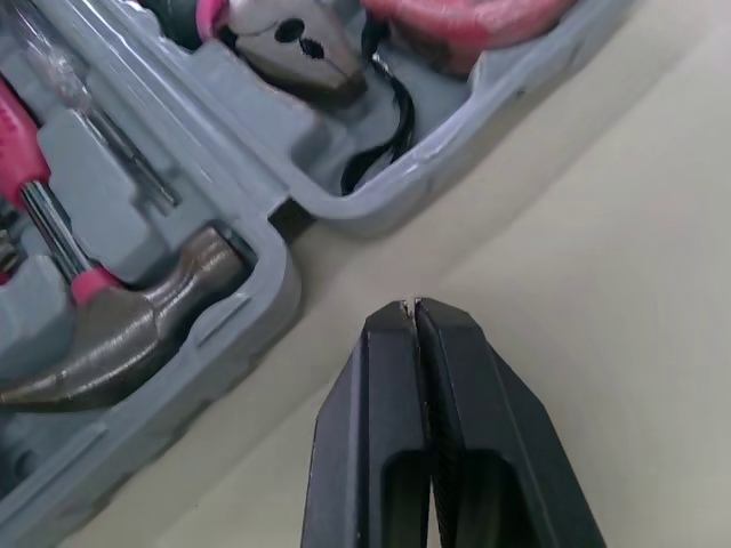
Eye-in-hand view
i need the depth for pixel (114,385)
10.4 cm
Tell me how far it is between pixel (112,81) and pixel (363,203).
9.1 cm
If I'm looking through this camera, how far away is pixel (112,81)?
13.2 cm
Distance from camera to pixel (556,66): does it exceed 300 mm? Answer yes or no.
No
